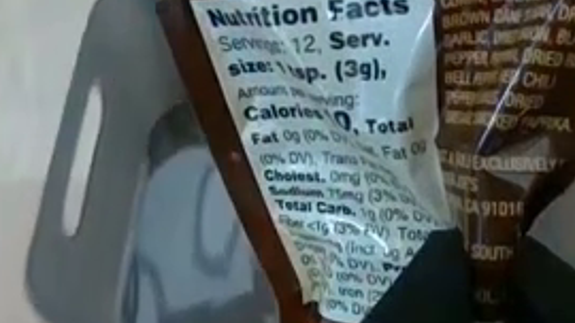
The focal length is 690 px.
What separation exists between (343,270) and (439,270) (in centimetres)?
3.3

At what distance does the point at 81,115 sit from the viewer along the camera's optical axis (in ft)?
0.834

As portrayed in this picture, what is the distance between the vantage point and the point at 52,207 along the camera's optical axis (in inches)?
9.14

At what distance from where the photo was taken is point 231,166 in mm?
124

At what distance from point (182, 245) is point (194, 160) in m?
0.041

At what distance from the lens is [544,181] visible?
0.093 meters

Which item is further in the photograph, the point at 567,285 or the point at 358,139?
the point at 358,139

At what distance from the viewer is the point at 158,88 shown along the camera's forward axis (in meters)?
0.328

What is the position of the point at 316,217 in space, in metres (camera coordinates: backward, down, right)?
(-0.119, 0.010, 0.005)

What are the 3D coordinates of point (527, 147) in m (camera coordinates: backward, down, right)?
(-0.094, -0.002, 0.034)

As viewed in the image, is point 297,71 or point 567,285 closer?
point 567,285

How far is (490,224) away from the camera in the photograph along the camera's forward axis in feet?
0.313

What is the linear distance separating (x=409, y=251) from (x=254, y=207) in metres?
0.030

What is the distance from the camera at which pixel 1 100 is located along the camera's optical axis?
1.119ft

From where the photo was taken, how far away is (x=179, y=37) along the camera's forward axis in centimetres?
11.9

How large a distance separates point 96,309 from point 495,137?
168 millimetres

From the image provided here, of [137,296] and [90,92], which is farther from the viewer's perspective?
[137,296]

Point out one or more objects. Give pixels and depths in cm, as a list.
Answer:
- grey tray (128, 239): 30.7 cm
- flat brown sachet (416, 60): 10.1 cm
